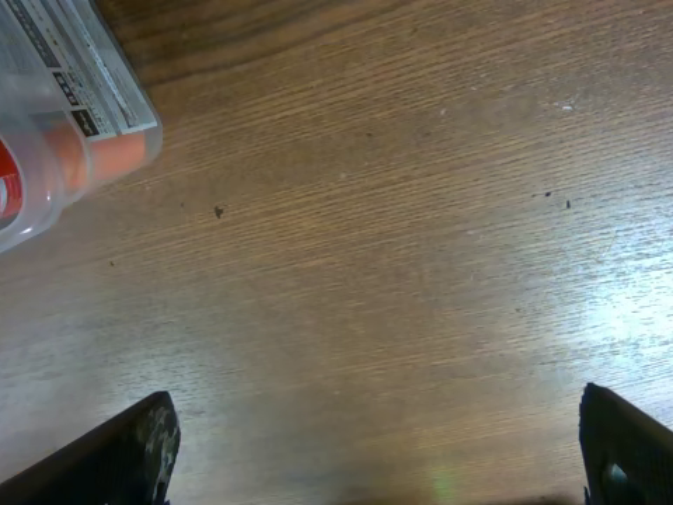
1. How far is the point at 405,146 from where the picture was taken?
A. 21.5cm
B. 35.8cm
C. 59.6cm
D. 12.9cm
A. 21.5cm
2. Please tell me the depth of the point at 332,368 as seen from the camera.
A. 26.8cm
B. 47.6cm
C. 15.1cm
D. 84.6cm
A. 26.8cm
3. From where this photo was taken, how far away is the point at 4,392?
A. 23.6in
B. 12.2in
B. 12.2in
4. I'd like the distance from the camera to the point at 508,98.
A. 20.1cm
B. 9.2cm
A. 20.1cm
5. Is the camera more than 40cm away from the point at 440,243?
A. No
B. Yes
A. No
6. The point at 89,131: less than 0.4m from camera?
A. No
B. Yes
B. Yes
